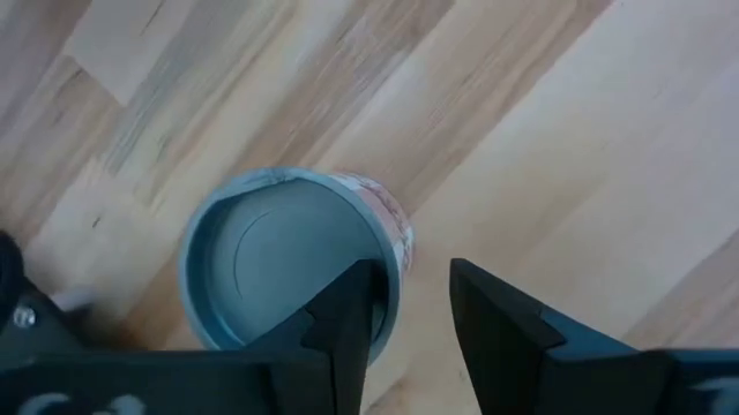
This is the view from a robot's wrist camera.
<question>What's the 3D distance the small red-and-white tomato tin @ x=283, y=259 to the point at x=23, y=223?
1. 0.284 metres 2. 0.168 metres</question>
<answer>2</answer>
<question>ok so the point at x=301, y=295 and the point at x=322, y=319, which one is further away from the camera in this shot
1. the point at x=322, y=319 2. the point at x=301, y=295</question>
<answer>2</answer>
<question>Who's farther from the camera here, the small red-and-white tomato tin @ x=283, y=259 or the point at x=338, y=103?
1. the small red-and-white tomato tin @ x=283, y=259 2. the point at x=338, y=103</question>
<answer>2</answer>
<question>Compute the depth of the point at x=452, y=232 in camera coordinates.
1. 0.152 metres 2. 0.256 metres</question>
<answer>1</answer>
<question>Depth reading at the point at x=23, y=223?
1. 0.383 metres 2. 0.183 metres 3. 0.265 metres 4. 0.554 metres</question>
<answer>2</answer>
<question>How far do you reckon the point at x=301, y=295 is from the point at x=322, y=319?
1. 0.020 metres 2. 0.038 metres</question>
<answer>2</answer>
